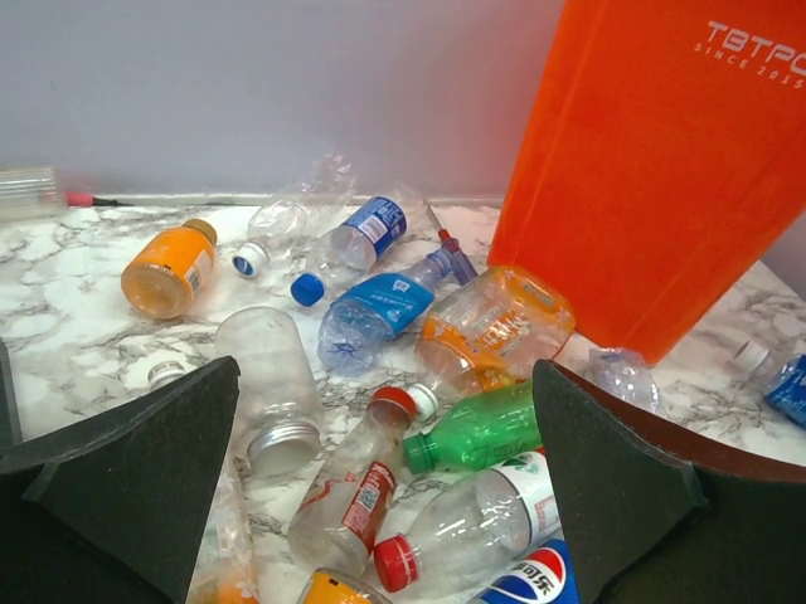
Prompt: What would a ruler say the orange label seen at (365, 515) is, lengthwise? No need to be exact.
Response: 53 mm.

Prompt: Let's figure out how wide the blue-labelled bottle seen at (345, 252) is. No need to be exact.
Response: 55 mm.

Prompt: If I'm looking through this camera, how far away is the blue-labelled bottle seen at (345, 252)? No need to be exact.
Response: 538 mm.

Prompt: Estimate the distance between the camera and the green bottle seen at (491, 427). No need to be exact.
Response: 401 mm.

